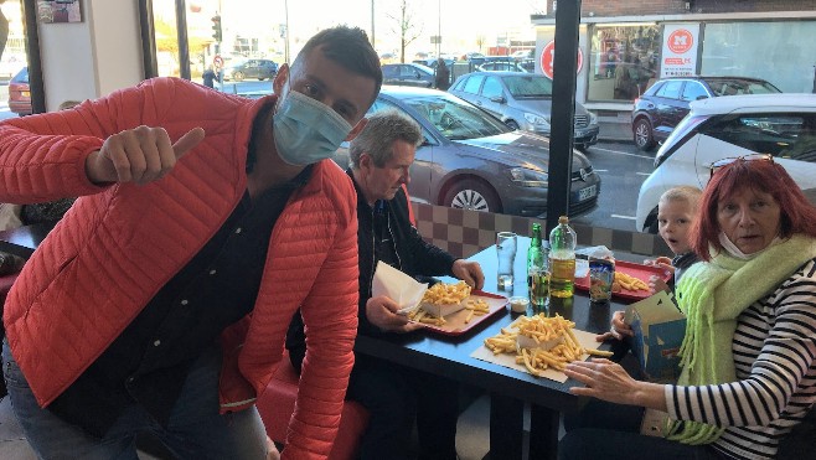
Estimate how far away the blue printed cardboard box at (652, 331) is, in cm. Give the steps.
Endpoints: (653, 294), (672, 383)
Real size ≈ 23.8 cm
Apparent size = sqrt((672 - 653)^2 + (383 - 294)^2) = 91 px
Focal length ≈ 650 px
Distance from the camera = focal length * real size / apparent size = 650 * 23.8 / 91 = 170.0 cm
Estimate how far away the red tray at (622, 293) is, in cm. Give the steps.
Endpoints: (575, 284), (672, 275)
Real size ≈ 35.6 cm
Apparent size = sqrt((672 - 575)^2 + (284 - 275)^2) = 97 px
Distance from the camera = focal length * real size / apparent size = 650 * 35.6 / 97 = 238.6 cm
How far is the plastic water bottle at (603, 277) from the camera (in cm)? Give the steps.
Endpoints: (601, 245), (602, 303)
Real size ≈ 18.5 cm
Apparent size = sqrt((602 - 601)^2 + (303 - 245)^2) = 58 px
Distance from the camera = focal length * real size / apparent size = 650 * 18.5 / 58 = 207.3 cm
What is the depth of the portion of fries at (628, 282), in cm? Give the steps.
Endpoints: (613, 282), (649, 286)
Real size ≈ 12.5 cm
Apparent size = sqrt((649 - 613)^2 + (286 - 282)^2) = 36 px
Distance from the camera = focal length * real size / apparent size = 650 * 12.5 / 36 = 225.7 cm
